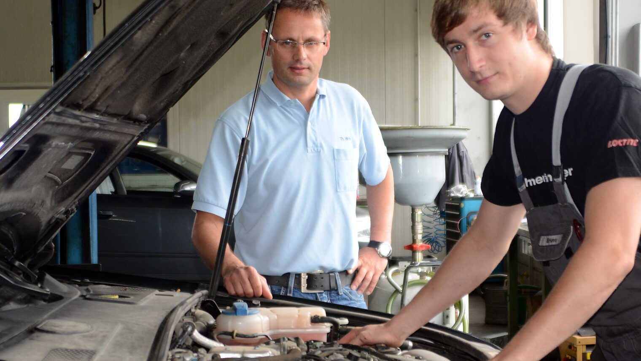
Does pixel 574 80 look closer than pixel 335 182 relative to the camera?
Yes

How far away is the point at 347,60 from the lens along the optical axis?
8.04 meters

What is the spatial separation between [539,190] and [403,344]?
50 cm

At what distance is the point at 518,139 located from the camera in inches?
53.6

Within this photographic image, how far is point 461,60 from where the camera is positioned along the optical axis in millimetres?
1230

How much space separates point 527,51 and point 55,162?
3.42ft

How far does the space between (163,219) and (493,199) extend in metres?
3.31

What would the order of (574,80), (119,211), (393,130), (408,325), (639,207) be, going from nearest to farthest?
(639,207) < (574,80) < (408,325) < (393,130) < (119,211)

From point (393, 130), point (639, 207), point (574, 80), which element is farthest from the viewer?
point (393, 130)

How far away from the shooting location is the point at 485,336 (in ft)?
13.8

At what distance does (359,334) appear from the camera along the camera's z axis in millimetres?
1374

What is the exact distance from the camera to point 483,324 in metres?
4.86

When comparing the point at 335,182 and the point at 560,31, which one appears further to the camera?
the point at 560,31

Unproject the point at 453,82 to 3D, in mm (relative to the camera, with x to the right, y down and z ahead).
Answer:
(1857, -1355, 7789)

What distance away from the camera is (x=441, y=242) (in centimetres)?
691

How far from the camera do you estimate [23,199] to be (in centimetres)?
122

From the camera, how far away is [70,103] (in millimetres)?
1009

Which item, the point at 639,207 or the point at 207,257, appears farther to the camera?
the point at 207,257

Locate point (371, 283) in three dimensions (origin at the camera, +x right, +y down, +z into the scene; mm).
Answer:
(177, 357, 1949)

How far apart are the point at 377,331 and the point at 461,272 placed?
0.27 m

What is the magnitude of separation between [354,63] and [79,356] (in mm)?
7414

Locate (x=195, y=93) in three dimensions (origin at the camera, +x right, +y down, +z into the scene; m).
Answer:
(-1.81, -1.27, 8.15)

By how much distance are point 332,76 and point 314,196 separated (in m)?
6.38
